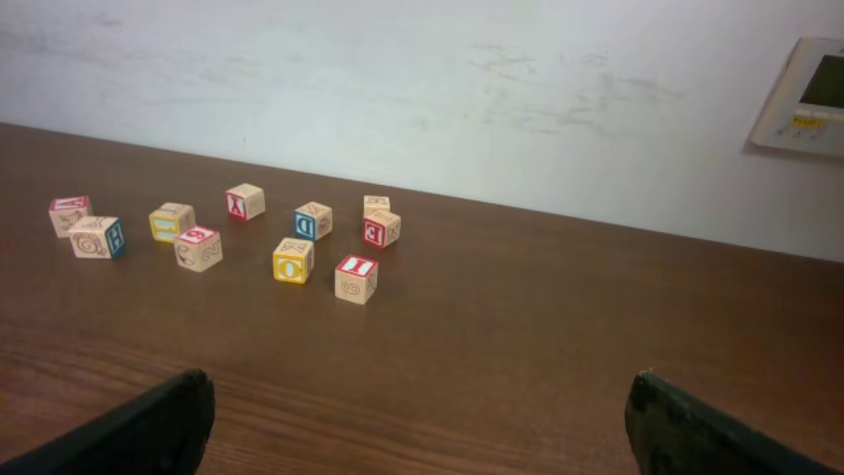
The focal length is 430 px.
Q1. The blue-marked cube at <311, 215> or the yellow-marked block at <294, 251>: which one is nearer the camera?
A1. That would be the yellow-marked block.

